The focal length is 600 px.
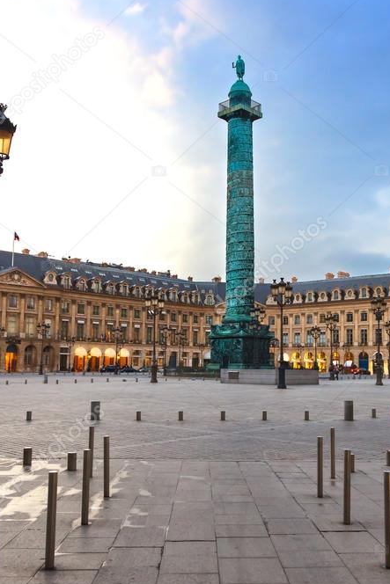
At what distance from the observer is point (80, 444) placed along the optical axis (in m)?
13.7

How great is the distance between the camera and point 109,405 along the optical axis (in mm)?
24628

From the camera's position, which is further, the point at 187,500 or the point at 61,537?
the point at 187,500

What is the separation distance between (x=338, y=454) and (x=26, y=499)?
6.74 metres

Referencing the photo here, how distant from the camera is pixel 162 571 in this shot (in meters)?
5.41

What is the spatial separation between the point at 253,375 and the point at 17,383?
1833 cm

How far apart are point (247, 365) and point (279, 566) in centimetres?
4861

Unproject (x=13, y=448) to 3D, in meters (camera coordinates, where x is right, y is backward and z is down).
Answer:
(-3.84, -12.77, 3.35)

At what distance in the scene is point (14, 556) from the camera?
19.2 ft

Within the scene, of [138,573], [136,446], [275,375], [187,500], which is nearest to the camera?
[138,573]

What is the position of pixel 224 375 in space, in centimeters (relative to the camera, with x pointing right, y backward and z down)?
(249, -4918, 699)

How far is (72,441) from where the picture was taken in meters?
14.0

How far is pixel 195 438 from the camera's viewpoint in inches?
569

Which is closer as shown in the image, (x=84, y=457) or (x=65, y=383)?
(x=84, y=457)

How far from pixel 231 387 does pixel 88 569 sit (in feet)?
117

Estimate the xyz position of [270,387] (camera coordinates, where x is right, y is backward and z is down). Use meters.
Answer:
(5.27, -41.17, 6.67)

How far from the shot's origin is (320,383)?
51.5m

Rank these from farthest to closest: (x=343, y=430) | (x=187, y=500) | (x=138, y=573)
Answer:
(x=343, y=430)
(x=187, y=500)
(x=138, y=573)

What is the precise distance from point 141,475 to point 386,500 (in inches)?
211

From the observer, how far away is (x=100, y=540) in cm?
639

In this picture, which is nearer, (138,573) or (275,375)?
(138,573)

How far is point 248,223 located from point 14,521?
48.2 m

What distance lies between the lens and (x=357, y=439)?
14.5 meters
